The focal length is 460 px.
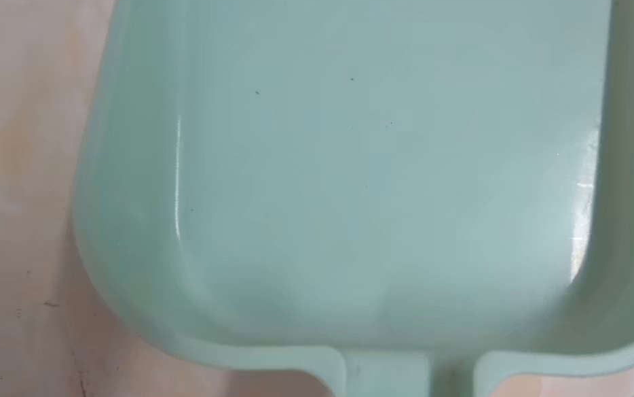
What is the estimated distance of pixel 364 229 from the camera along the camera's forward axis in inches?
4.96

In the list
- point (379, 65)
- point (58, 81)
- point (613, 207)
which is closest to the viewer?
point (613, 207)

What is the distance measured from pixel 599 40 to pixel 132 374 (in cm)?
17.1

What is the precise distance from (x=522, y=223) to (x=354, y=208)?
4.7cm

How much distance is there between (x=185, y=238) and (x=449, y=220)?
2.80 inches

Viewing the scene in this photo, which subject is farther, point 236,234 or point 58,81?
point 58,81

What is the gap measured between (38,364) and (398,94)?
0.438 ft

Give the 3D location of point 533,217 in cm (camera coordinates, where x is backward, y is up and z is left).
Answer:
(-11.9, -0.5, -6.1)

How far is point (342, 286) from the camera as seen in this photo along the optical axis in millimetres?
123

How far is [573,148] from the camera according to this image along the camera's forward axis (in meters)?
0.121

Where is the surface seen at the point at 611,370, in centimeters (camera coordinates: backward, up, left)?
(-7.7, -3.1, -5.6)

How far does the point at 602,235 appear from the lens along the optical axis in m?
0.113

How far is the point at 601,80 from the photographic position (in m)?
0.124

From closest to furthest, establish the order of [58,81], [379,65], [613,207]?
[613,207] < [379,65] < [58,81]

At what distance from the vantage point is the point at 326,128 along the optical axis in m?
0.132

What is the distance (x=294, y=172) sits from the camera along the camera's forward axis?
131mm

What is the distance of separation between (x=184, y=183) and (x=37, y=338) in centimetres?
7.0

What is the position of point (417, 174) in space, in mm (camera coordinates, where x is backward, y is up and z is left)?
(-127, 6, -29)

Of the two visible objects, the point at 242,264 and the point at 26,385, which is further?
the point at 26,385

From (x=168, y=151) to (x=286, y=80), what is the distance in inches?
1.45

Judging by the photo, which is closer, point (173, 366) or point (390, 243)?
point (390, 243)

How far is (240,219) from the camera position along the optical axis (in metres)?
0.129

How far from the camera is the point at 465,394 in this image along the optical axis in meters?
0.077
